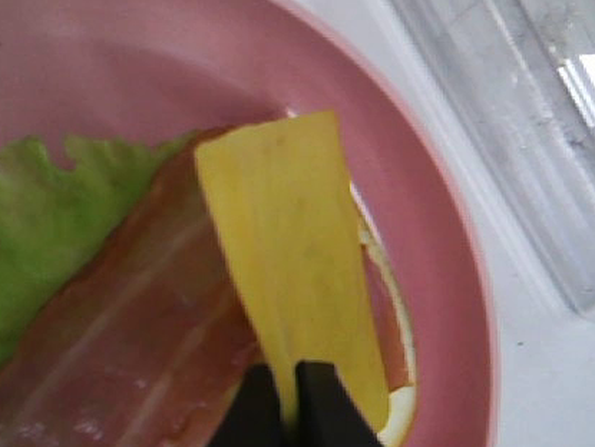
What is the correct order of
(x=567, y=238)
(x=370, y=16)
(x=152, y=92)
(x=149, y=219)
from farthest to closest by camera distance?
(x=567, y=238) > (x=370, y=16) > (x=152, y=92) > (x=149, y=219)

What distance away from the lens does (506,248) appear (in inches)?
9.54

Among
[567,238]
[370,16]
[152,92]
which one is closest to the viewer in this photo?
[152,92]

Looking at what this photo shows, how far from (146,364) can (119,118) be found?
0.217 feet

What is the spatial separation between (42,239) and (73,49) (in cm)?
5.3

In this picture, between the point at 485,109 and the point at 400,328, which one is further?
the point at 485,109

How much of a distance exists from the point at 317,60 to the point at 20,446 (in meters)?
0.12

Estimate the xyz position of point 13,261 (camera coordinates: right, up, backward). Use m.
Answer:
(-0.060, -0.008, -0.149)

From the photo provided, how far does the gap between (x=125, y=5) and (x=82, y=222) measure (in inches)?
2.22

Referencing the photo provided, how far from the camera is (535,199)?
244 mm

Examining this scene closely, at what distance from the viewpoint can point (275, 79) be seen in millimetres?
191

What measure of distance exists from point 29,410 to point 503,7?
14.8 cm

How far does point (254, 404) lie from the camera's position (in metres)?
0.10

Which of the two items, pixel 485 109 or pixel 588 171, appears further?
pixel 485 109

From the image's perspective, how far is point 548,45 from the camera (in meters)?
0.25

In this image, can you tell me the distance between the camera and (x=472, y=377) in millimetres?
204

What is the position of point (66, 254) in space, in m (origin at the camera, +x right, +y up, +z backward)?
(-0.050, -0.007, -0.153)

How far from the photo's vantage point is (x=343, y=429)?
94 mm

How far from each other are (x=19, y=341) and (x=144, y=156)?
5.0 centimetres

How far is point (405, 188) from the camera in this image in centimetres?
20.0

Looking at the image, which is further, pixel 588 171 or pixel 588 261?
pixel 588 261

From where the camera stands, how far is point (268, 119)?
0.19m

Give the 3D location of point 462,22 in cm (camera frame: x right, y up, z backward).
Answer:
(5.2, 6.4, -22.6)
